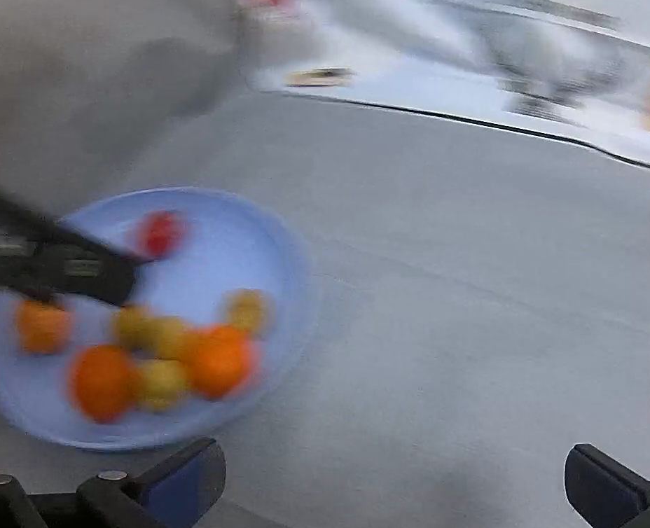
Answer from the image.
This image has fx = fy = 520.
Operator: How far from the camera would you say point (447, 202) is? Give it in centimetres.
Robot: 39.0
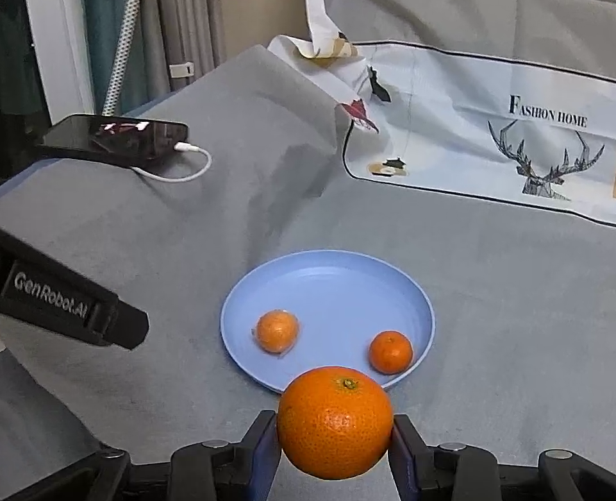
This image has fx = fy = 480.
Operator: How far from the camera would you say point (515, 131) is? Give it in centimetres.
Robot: 69.2
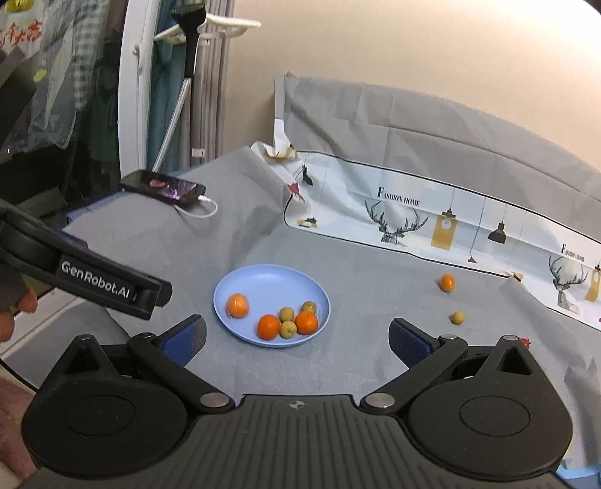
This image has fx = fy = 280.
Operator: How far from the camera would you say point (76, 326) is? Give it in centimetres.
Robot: 27.9
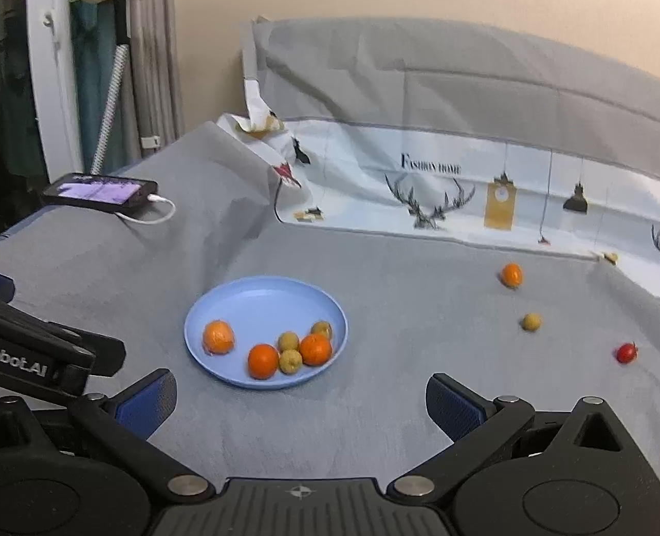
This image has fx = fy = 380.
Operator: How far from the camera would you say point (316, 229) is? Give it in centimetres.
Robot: 73.1
